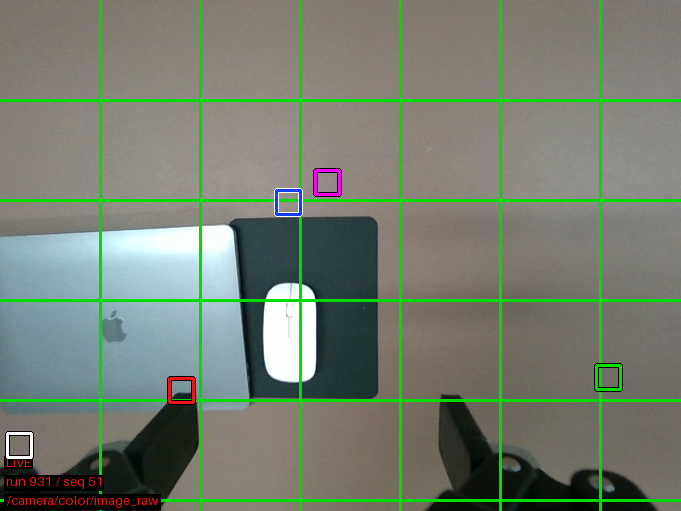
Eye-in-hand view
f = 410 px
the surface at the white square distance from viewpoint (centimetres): 49.7
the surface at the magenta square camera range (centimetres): 44.0
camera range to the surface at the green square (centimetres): 45.4
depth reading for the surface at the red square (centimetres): 47.1
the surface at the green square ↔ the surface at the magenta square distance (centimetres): 37.7
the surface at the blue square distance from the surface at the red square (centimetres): 24.8
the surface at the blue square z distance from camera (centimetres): 44.4
